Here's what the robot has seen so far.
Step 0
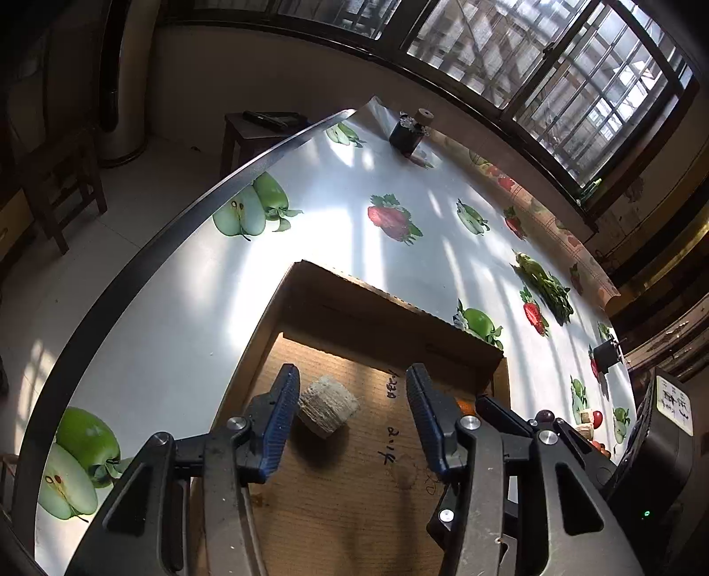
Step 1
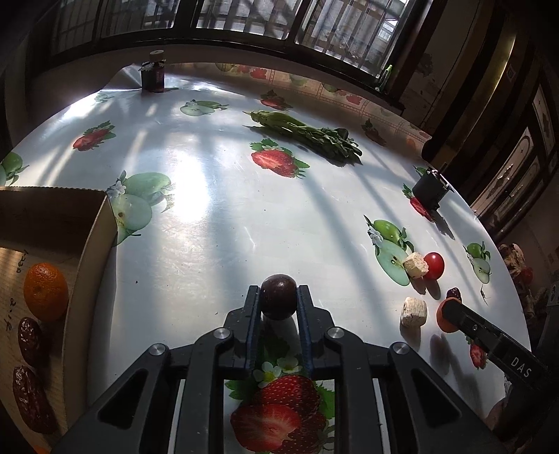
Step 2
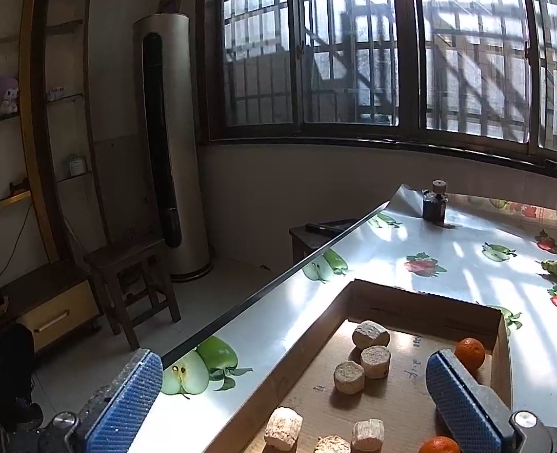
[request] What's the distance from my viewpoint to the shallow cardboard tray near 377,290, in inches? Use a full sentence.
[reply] Along the camera's viewing axis, the shallow cardboard tray near 377,290 is 14.6 inches out.
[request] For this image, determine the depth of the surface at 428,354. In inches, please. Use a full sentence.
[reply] Seen from the camera, the surface at 428,354 lies at a depth of 11.4 inches.
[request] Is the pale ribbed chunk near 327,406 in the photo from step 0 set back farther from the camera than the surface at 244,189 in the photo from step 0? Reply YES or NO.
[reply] NO
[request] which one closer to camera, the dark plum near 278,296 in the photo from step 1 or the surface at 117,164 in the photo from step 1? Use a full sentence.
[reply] In the comparison between the dark plum near 278,296 in the photo from step 1 and the surface at 117,164 in the photo from step 1, the closer to the camera is the dark plum near 278,296 in the photo from step 1.
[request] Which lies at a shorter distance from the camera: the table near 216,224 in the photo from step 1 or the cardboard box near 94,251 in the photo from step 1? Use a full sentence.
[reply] Between the cardboard box near 94,251 in the photo from step 1 and the table near 216,224 in the photo from step 1, the nearer to the camera turns out to be the cardboard box.
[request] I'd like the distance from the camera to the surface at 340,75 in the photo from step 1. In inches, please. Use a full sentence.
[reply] The surface at 340,75 in the photo from step 1 lies at roughly 34.0 inches from the camera.
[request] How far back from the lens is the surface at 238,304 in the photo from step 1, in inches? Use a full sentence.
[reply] Relative to the camera, the surface at 238,304 in the photo from step 1 sits at a depth of 5.1 inches.
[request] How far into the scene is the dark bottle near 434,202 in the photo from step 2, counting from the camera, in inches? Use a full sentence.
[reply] The range from the camera to the dark bottle near 434,202 in the photo from step 2 is 26.0 inches.
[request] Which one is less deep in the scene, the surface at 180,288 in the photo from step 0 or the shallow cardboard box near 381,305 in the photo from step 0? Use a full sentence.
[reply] The surface at 180,288 in the photo from step 0 and the shallow cardboard box near 381,305 in the photo from step 0 differ in depth, and the closer of them is the surface at 180,288 in the photo from step 0.
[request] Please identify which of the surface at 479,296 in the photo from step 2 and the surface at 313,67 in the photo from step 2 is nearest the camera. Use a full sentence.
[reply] Measured from the camera, the closer of the surface at 479,296 in the photo from step 2 and the surface at 313,67 in the photo from step 2 is the surface at 479,296 in the photo from step 2.
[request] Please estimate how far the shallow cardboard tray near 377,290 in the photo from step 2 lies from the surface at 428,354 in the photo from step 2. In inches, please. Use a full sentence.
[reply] As the crow flies, the shallow cardboard tray near 377,290 in the photo from step 2 to the surface at 428,354 in the photo from step 2 is 4.2 inches.
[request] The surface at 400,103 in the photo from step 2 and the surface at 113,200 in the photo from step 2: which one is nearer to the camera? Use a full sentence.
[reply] In the depth comparison of the surface at 400,103 in the photo from step 2 and the surface at 113,200 in the photo from step 2, the closer one is the surface at 400,103 in the photo from step 2.
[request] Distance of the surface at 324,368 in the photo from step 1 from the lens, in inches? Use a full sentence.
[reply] The camera is separated from the surface at 324,368 in the photo from step 1 by 2.6 inches.
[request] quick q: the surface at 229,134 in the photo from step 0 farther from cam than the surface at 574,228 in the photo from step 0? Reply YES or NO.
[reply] NO
